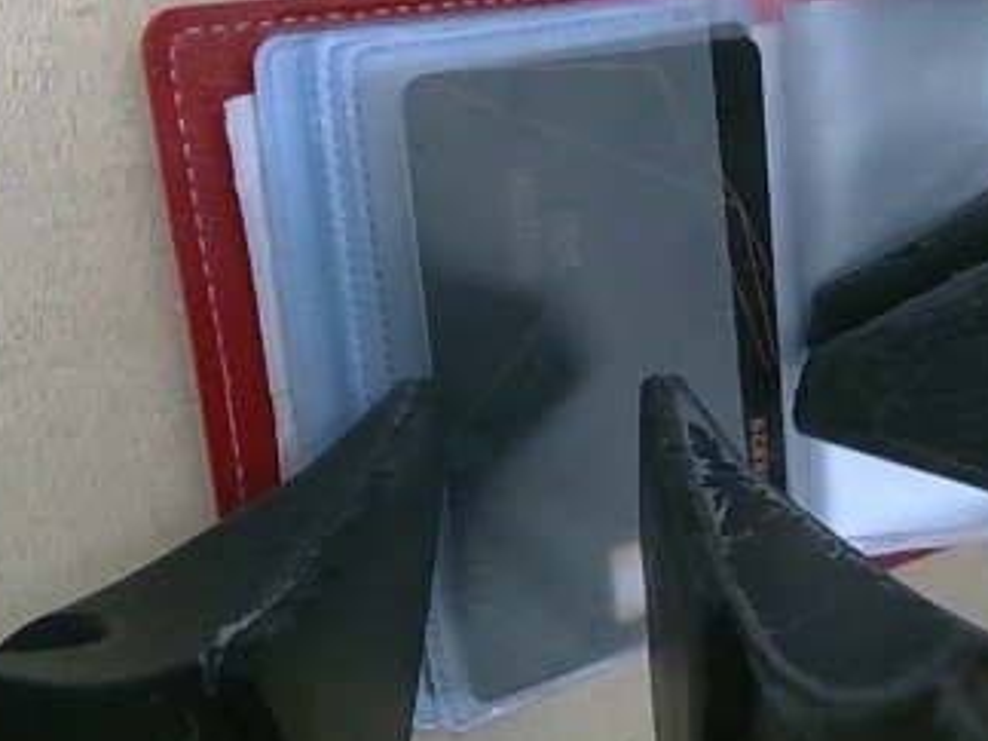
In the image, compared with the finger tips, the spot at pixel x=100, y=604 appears lower.
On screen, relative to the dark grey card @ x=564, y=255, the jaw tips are lower.
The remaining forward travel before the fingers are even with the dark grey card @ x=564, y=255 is 0.8 in.
